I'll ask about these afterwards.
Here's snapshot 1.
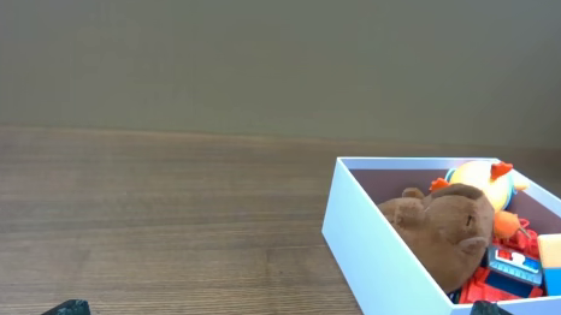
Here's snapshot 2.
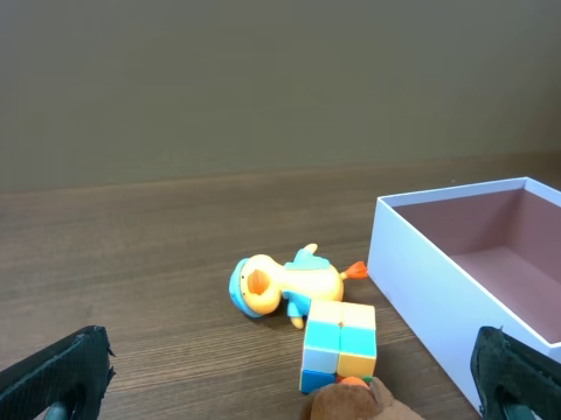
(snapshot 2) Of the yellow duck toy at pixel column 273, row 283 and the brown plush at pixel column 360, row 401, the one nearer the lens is the brown plush.
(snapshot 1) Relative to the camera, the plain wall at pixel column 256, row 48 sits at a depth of 577 mm.
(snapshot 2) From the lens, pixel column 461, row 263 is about 418 mm away.
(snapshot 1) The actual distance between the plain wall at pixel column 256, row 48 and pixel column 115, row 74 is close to 205 mm.
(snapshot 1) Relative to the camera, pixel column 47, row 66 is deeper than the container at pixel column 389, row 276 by 263 mm.
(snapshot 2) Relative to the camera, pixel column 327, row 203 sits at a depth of 544 mm.
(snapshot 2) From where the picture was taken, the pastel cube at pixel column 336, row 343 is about 257 mm away.
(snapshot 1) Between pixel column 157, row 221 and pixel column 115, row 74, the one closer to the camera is pixel column 157, row 221.
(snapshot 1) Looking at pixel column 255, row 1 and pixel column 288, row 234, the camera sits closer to pixel column 288, row 234.
